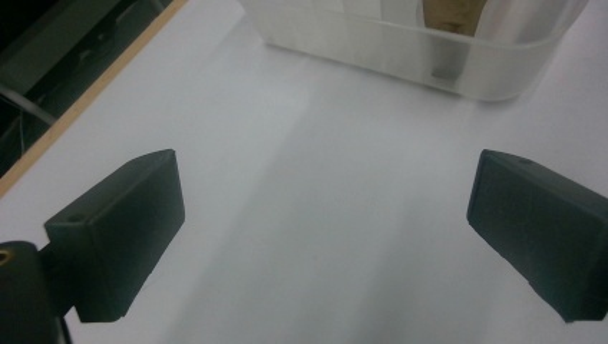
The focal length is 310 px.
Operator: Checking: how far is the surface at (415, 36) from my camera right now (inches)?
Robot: 6.9
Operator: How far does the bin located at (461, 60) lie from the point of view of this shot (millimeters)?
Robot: 172
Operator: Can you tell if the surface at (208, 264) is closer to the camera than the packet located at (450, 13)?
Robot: no
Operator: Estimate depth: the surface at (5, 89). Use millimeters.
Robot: 1192
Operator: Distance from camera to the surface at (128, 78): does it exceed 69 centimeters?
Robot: no
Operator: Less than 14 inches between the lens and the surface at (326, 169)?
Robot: yes
